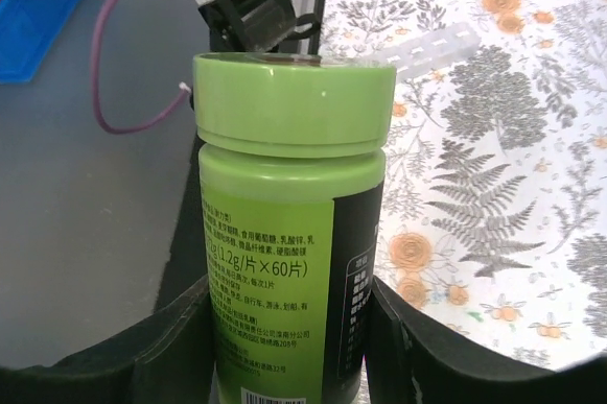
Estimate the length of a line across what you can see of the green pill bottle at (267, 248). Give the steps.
True size: about 4.5 cm
Endpoints: (206, 244), (373, 257)
Size in pixels = sqrt((373 - 206)^2 + (257 - 244)^2) = 168 px
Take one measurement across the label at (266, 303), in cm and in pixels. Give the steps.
True size: about 4.3 cm
Endpoints: (213, 303), (365, 305)
Size in pixels = sqrt((365 - 213)^2 + (305 - 303)^2) = 152 px
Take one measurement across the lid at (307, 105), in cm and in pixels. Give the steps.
True size: about 4.6 cm
Endpoints: (196, 101), (391, 109)
Size in pixels = sqrt((391 - 196)^2 + (109 - 101)^2) = 195 px
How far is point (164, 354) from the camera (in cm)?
8.4
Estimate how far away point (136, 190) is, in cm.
47.8
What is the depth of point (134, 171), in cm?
49.1
